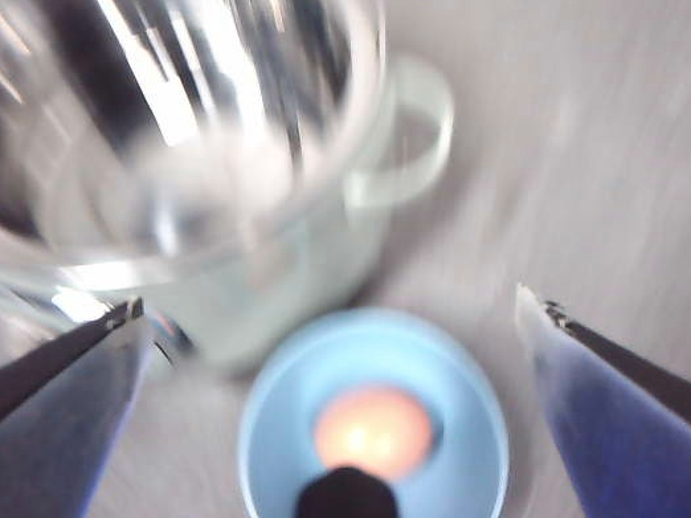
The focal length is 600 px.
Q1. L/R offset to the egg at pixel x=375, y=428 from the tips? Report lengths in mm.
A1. Maybe 19 millimetres to the right.

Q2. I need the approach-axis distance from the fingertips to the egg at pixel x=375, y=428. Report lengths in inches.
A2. The egg at pixel x=375, y=428 is 4.9 inches ahead.

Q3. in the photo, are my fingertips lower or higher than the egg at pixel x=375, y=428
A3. In the photo, the fingertips appear higher than the egg at pixel x=375, y=428.

